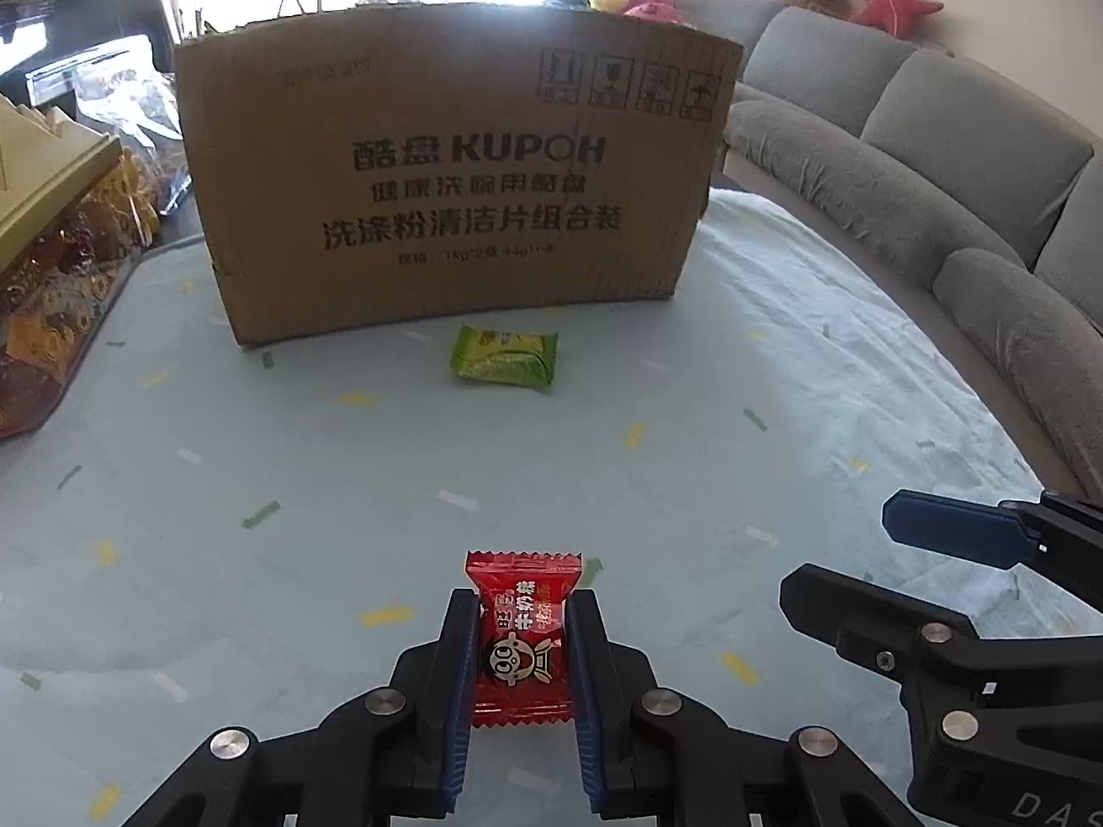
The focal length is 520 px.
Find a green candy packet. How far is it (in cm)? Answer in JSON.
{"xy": [483, 355], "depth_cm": 20.9}
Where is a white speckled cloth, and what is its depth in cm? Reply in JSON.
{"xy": [693, 446], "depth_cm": 20.1}
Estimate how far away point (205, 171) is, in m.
0.14
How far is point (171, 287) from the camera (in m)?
0.26
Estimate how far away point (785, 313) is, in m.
0.28
